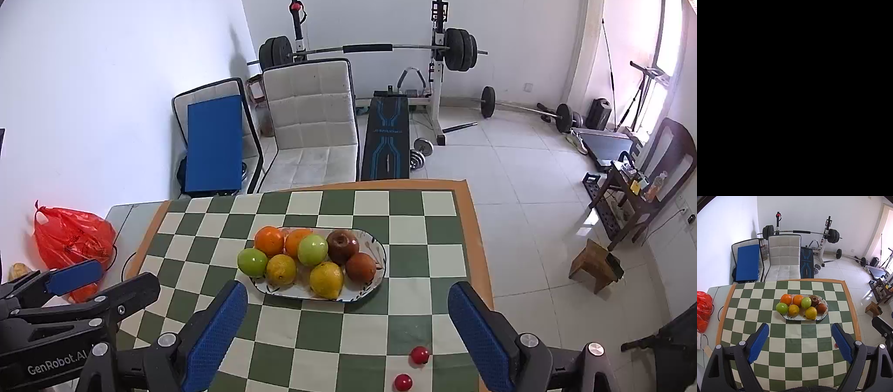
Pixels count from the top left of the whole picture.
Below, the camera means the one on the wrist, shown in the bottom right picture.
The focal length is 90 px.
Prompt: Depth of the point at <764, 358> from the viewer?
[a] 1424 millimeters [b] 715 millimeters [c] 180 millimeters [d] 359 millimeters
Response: d

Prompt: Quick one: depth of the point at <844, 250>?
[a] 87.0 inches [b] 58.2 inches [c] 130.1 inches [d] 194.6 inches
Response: a

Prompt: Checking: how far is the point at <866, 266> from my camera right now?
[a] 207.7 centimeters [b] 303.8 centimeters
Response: a

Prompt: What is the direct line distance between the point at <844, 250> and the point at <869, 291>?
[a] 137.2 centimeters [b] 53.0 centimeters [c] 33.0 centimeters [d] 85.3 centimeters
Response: a

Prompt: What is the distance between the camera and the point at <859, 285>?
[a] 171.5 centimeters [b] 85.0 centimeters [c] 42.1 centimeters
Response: a

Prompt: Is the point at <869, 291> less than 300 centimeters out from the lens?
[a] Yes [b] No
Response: a

